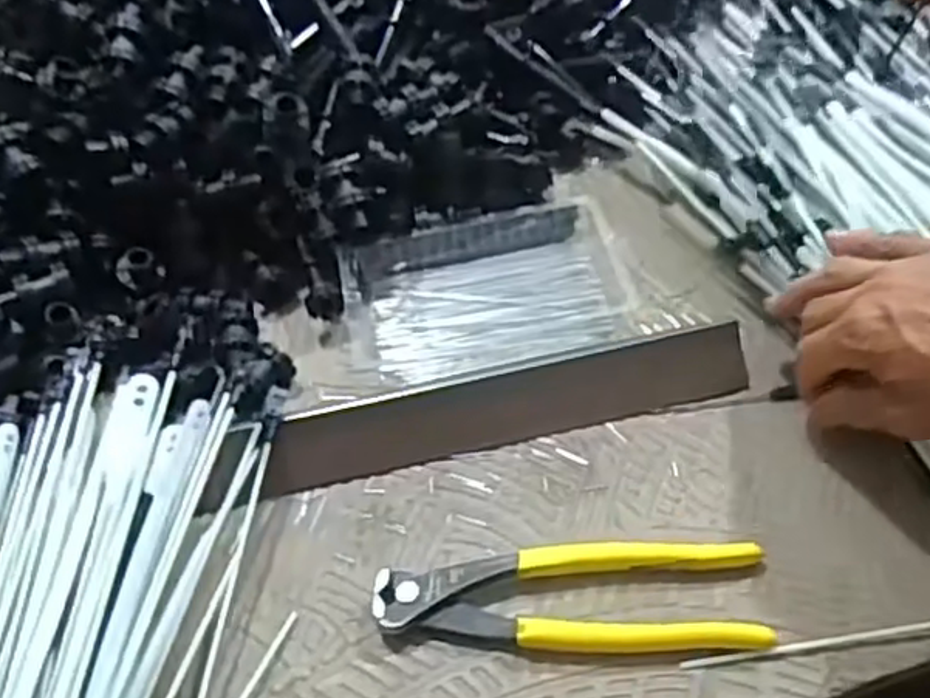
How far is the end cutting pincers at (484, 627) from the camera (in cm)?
40.3
